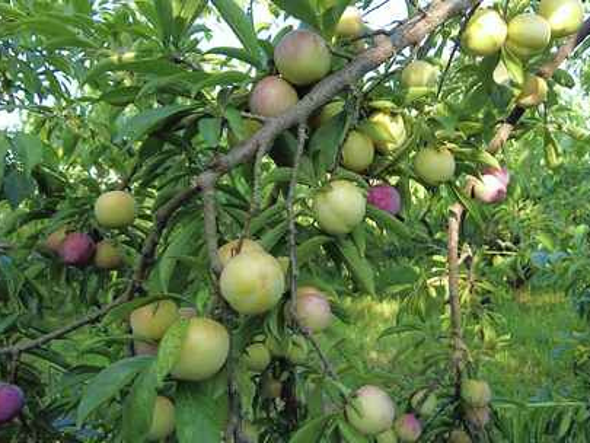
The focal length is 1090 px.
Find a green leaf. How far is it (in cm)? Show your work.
Pixel: (109, 383)
Opposite edges: (77, 411), (149, 356)
Apparent size = sqrt((149 - 77)^2 + (411 - 356)^2) = 91 px
Physical size: about 6.1 cm
Distance from the camera = focal length * physical size / apparent size = 1090 * 6.1 / 91 = 73.1 cm
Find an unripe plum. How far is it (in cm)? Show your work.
Pixel: (252, 283)
Opposite edges: (220, 292), (283, 273)
Apparent size = sqrt((283 - 220)^2 + (292 - 273)^2) = 66 px
Physical size: about 4.4 cm
Distance from the camera = focal length * physical size / apparent size = 1090 * 4.4 / 66 = 72.7 cm
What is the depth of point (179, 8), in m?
0.96
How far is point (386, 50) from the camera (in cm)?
89.2
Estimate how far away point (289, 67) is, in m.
0.88
